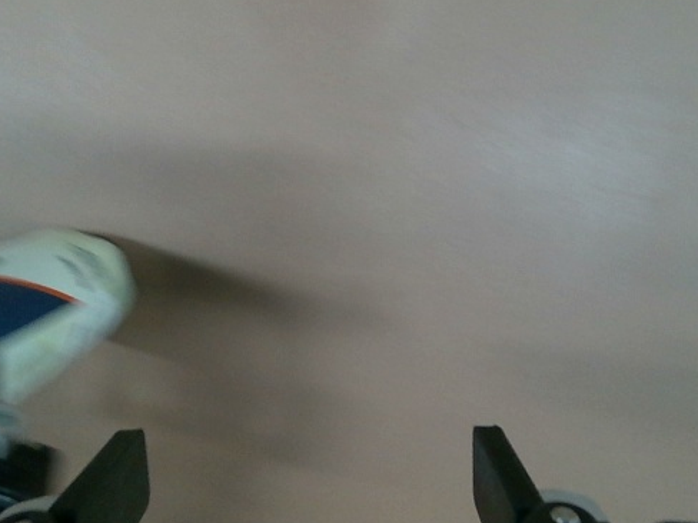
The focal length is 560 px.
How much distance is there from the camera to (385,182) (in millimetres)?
359

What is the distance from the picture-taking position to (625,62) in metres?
0.339

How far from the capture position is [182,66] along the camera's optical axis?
351mm

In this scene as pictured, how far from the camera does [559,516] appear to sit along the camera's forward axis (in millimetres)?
105

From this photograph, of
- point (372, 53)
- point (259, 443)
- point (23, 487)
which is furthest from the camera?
point (259, 443)

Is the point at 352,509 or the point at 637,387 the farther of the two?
the point at 352,509

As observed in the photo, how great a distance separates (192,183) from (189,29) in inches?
3.90

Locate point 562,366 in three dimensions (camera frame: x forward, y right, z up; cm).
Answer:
(37.6, 14.4, -7.1)

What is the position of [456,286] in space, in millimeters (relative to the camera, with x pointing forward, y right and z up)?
(369, 72, -16)

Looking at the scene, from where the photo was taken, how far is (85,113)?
35.9 cm

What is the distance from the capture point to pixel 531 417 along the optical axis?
384 mm

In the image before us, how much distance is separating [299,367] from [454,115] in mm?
198

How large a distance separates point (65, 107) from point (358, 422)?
29.0 centimetres

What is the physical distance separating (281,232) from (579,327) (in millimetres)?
209

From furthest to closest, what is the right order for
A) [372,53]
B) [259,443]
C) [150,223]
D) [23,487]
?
[259,443], [150,223], [372,53], [23,487]

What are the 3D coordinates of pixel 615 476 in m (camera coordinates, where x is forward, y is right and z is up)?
(0.389, 0.185, -0.149)

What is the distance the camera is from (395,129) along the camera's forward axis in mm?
353

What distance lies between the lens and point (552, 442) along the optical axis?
38.6cm

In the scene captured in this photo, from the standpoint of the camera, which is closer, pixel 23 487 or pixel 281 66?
pixel 23 487

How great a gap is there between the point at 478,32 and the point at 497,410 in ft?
0.823

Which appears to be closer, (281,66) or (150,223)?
(281,66)

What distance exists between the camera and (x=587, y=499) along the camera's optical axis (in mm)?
393

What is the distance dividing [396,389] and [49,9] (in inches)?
13.41
